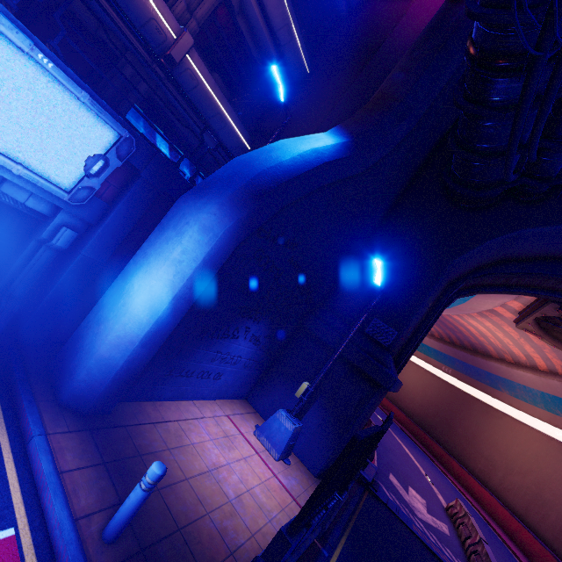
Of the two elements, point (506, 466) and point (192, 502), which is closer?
point (192, 502)

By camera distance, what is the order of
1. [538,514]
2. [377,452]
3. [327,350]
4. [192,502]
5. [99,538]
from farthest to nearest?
[538,514] → [377,452] → [327,350] → [192,502] → [99,538]

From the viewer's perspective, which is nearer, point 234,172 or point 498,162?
point 234,172

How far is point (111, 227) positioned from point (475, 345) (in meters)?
33.7

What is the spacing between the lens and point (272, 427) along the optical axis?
27.5ft

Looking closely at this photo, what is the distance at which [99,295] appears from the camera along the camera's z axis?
6.47m

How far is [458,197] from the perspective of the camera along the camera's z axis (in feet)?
32.5

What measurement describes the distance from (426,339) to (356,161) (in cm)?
3593

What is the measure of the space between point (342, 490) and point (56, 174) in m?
8.36

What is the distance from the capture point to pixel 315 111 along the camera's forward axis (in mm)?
12406

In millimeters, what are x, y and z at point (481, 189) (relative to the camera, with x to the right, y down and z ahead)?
(6466, -2957, 9055)

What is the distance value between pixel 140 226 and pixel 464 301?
17847 millimetres

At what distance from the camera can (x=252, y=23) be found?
11.4 m

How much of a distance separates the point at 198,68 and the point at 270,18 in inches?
159

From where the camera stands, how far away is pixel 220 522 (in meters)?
4.94

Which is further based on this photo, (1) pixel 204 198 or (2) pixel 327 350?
(2) pixel 327 350

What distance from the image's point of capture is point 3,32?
3.35 metres

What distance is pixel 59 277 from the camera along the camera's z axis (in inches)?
216

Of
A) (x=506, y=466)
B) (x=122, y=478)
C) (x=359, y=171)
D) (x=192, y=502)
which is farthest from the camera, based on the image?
(x=506, y=466)

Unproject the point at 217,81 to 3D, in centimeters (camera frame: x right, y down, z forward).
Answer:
(-263, -824, 1159)

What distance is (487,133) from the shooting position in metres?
7.22

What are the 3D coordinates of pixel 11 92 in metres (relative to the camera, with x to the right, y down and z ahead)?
(-3.58, -2.50, 3.73)

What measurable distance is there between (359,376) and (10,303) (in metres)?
8.96
